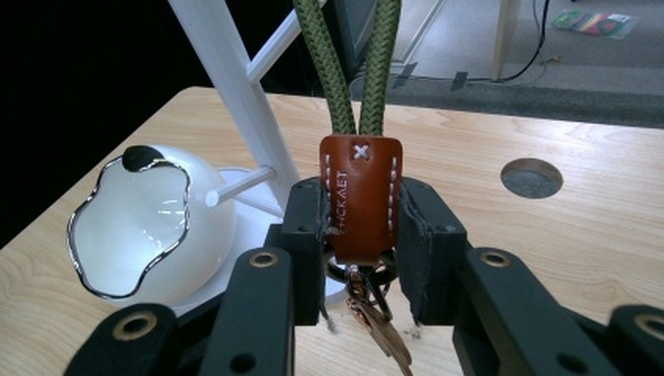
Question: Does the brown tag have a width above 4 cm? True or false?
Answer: false

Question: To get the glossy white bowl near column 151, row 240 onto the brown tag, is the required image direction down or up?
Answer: up

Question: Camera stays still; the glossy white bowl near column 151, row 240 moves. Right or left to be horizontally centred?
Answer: right

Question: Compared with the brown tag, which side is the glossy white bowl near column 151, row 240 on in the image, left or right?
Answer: left

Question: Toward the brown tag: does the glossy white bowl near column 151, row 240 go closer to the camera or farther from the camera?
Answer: closer

